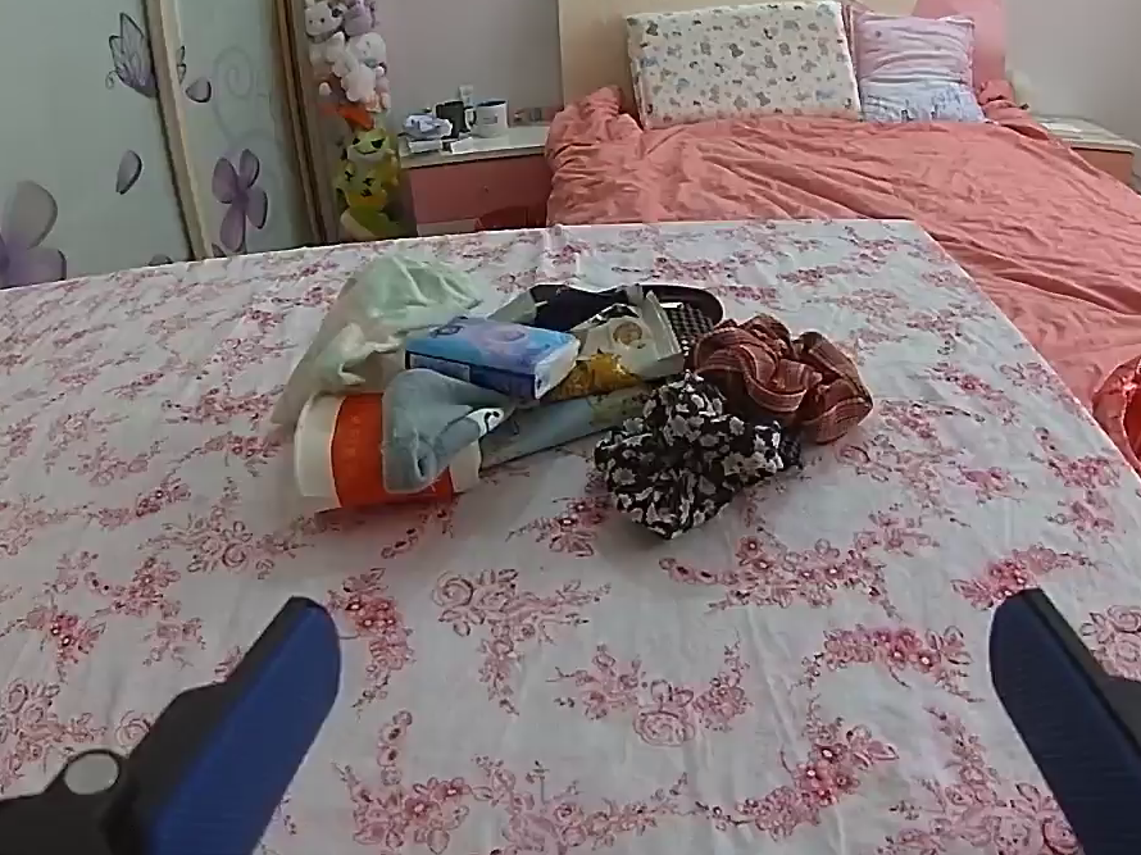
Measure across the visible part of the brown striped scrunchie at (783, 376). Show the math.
Real span ≈ 9.4 cm
Edges: (700, 340), (868, 412)
Span in the image = √((868 − 700)² + (412 − 340)²) = 183 px
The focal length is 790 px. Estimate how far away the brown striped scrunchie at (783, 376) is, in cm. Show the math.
Depth = focal length × real span ÷ span in the image = 790 × 9.4 ÷ 183 = 40.6 cm
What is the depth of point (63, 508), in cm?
34.4
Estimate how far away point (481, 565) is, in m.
0.325
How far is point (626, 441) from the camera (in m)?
0.350
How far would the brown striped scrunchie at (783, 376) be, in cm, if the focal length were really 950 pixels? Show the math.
Depth = focal length × real span ÷ span in the image = 950 × 9.4 ÷ 183 = 48.8 cm
